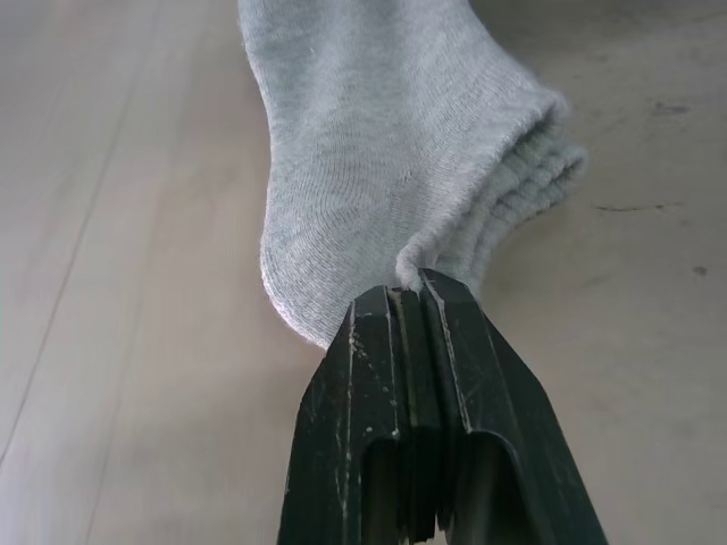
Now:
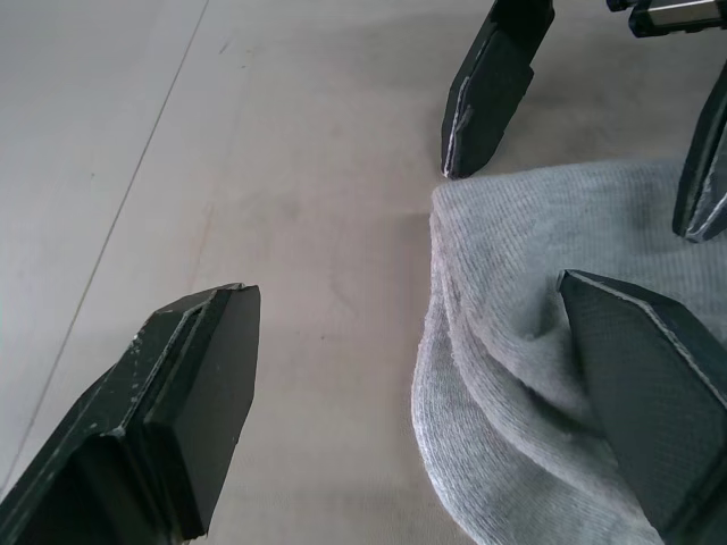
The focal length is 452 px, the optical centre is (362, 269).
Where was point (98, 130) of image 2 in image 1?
[63, 156]
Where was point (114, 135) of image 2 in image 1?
[76, 157]
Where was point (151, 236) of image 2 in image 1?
[107, 230]
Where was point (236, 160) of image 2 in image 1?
[176, 149]
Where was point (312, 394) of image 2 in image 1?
[242, 327]
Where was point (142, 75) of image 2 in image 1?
[98, 102]
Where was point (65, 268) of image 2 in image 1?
[39, 274]
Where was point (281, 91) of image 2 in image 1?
[212, 81]
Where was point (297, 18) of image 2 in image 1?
[224, 17]
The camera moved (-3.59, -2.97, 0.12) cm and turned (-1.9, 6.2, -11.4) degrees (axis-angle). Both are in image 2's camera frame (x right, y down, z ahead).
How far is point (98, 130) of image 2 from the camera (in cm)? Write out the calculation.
Same point in image 1: (63, 156)
Lens distortion: small
Without the rotation = (63, 156) rotated by (1.9, -6.2, 11.4) degrees = (17, 63)
Shift in x = 17 − 98 = -81 px
Pixels from centre = 17 − 362 = -345 px
Depth = (focal length × move right − pixels from centre × move ahead) / shift = (452 × (-3.59) − (-345) × 0.12) / (-81) = (-1622.68 − (-41.4)) / (-81) = -1581.28 / (-81) = 19.5 cm
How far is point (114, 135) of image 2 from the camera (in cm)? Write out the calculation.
Same point in image 1: (76, 157)
Lens distortion: small
Without the rotation = (76, 157) rotated by (1.9, -6.2, 11.4) degrees = (32, 67)
Shift in x = 32 − 114 = -82 px
Pixels from centre = 32 − 362 = -330 px
Depth = (focal length × move right − pixels from centre × move ahead) / shift = (452 × (-3.59) − (-330) × 0.12) / (-82) = (-1622.68 − (-39.6)) / (-82) = -1583.08 / (-82) = 19.3 cm
